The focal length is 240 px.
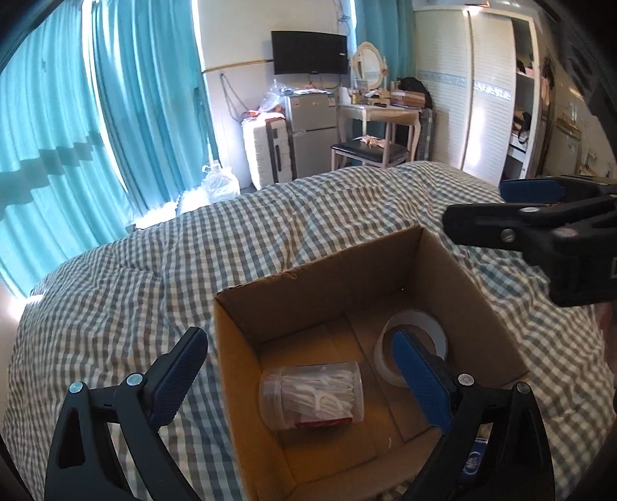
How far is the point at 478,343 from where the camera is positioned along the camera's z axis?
16.3 centimetres

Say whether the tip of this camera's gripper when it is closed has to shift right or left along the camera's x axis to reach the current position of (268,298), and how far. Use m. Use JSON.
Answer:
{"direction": "left", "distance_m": 0.028}

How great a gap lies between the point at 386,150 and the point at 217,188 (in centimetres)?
108.4

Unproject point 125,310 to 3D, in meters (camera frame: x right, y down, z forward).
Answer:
(-0.268, 0.072, 0.290)

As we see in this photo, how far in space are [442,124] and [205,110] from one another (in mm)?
2400

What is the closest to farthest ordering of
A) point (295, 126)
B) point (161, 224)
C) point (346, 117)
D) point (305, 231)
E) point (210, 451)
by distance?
point (210, 451) → point (305, 231) → point (161, 224) → point (295, 126) → point (346, 117)

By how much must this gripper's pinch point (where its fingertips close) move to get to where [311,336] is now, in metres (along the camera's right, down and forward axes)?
(0.015, 0.050, 0.138)

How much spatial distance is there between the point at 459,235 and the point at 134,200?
2.30m

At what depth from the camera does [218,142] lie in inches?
70.24

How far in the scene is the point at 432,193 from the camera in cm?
48.9

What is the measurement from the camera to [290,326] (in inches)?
10.19

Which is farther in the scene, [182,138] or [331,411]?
[182,138]

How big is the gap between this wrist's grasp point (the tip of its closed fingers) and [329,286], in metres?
0.11

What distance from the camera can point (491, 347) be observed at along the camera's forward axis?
147mm

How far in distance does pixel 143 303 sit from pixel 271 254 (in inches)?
8.64

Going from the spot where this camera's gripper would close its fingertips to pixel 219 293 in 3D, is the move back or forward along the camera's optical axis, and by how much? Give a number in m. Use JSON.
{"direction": "forward", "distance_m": 0.065}

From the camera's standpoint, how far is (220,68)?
4.412 ft

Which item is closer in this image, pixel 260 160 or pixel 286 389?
pixel 286 389

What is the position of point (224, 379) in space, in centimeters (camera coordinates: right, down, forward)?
(-5.3, 8.1, 14.6)

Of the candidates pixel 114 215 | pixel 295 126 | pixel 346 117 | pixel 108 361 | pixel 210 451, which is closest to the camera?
pixel 210 451

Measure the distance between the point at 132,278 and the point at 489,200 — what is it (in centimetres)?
73.5

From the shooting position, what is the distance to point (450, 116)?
1.77 meters

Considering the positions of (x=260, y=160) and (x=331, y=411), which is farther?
(x=260, y=160)

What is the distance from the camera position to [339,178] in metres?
0.49

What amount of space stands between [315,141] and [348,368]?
6.162 ft

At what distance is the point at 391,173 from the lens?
533mm

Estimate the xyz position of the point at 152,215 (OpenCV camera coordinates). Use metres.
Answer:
(-1.325, -0.444, 1.815)
